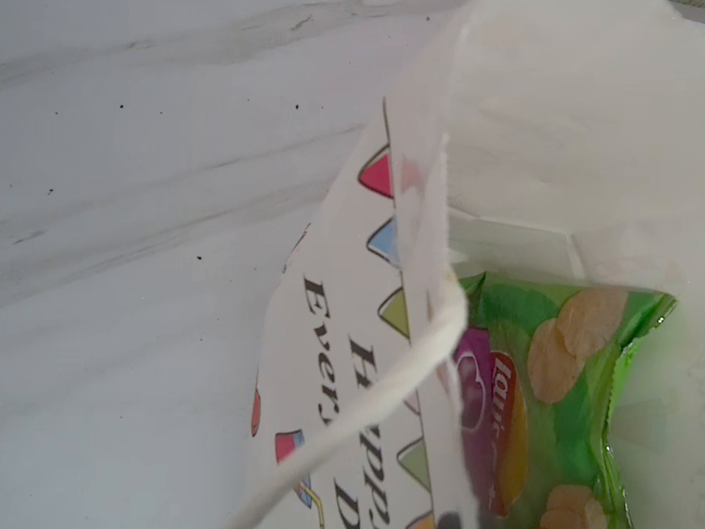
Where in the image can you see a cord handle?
[297, 466]

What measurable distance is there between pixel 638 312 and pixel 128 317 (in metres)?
0.293

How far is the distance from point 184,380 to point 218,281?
0.059 m

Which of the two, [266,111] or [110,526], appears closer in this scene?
[110,526]

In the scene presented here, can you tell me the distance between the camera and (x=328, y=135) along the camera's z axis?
399 millimetres

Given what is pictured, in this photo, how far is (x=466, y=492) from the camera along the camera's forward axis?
0.087m

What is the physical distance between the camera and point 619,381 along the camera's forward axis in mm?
207

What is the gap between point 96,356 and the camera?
0.346 metres

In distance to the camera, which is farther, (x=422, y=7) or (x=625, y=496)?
(x=422, y=7)

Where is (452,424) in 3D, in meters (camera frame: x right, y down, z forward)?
(0.017, 0.025, 0.088)

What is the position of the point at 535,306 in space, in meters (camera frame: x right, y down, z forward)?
(0.090, 0.019, 0.242)

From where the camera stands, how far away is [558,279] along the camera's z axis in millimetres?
242

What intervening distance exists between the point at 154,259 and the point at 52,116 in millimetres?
114

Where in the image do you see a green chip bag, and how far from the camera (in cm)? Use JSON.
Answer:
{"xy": [570, 441], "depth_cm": 22.1}

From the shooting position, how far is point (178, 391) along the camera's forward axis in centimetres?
34.3

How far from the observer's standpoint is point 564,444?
22.4 cm

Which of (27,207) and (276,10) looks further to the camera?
(276,10)

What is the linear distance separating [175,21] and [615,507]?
41.3 cm

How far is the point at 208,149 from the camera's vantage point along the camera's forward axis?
38.9 centimetres
